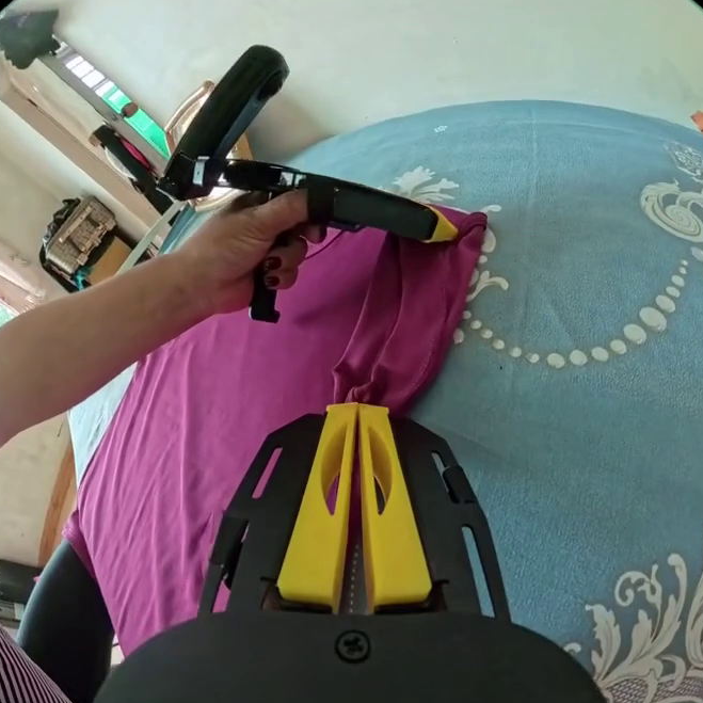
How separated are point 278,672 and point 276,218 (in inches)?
9.45

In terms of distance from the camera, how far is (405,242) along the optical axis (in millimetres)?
282

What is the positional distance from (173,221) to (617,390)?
150.4 centimetres

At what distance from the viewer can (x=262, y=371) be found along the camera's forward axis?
30.2 centimetres

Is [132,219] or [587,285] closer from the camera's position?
[587,285]

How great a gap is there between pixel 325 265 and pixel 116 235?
2.697 metres

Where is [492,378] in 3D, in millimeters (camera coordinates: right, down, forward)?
(92, 15, 183)

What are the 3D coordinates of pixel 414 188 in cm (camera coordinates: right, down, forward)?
(8.0, -21.6, 36.5)

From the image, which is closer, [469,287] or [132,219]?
[469,287]

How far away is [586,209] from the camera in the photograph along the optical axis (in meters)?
0.221

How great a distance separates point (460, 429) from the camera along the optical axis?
0.174 metres

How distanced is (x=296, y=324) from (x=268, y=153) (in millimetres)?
832

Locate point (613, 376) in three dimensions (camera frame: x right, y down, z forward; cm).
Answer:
(16.1, 0.6, 14.2)

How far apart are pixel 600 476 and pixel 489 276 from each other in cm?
17.0

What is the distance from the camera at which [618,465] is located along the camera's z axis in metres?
0.115

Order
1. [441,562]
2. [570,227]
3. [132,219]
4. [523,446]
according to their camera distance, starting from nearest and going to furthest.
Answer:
[441,562], [523,446], [570,227], [132,219]

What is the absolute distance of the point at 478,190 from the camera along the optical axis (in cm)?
30.3

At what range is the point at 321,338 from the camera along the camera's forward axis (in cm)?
28.4

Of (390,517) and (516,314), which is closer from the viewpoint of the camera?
(390,517)

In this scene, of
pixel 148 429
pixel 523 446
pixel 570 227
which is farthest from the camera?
pixel 148 429

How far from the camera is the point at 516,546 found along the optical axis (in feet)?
0.391

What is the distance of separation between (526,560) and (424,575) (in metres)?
0.111

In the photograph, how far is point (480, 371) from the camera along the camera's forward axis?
0.190 metres
